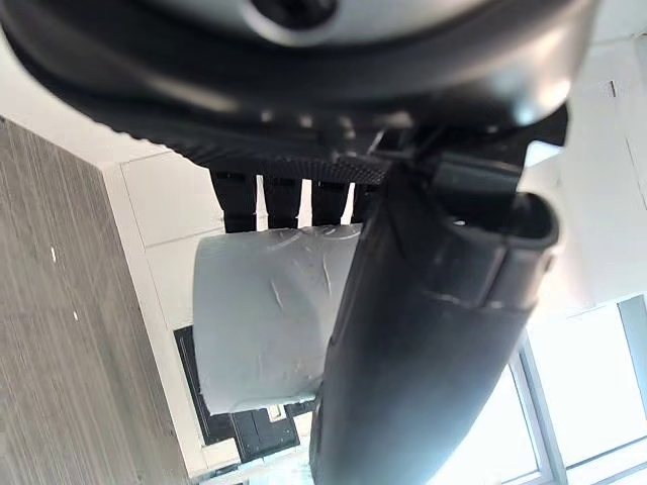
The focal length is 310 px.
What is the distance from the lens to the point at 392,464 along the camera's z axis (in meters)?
0.072

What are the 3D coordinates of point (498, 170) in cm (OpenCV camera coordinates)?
(2.9, -1.5, 5.5)

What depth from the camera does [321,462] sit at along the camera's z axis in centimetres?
8.1

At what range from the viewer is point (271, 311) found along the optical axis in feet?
0.338

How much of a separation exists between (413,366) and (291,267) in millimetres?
58

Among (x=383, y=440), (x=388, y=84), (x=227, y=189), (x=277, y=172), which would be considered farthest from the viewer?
(x=227, y=189)

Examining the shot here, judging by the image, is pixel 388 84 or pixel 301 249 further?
pixel 301 249

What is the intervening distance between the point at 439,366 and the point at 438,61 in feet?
0.176

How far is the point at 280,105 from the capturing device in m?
0.050

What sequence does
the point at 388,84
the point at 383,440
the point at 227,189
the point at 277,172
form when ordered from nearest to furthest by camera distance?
the point at 388,84 < the point at 383,440 < the point at 277,172 < the point at 227,189

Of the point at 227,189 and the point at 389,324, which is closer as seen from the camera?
the point at 389,324

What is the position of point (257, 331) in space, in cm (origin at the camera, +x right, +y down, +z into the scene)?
(-2.7, 2.6, 10.2)

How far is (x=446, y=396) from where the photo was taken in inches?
2.49

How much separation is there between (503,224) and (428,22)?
3.8cm

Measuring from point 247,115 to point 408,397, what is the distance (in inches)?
2.47

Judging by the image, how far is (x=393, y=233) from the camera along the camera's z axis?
2.27 inches

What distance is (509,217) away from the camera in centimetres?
6.1

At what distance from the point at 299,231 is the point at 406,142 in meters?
0.064

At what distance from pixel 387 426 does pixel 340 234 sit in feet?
0.210

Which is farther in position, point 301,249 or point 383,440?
point 301,249

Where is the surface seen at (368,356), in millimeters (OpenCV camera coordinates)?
(7, 22, 65)

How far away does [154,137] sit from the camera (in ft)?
0.204

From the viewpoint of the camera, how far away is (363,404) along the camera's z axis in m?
0.068
